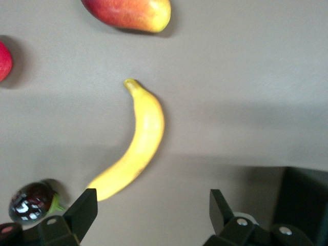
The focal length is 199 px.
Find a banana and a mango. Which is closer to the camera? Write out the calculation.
Banana: pixel (141, 143), depth: about 26.3 cm
Mango: pixel (128, 11), depth: about 23.3 cm
Depths: 23.3 < 26.3
Answer: mango
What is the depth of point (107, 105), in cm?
29.9
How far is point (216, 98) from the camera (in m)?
0.285
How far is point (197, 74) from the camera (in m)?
0.282
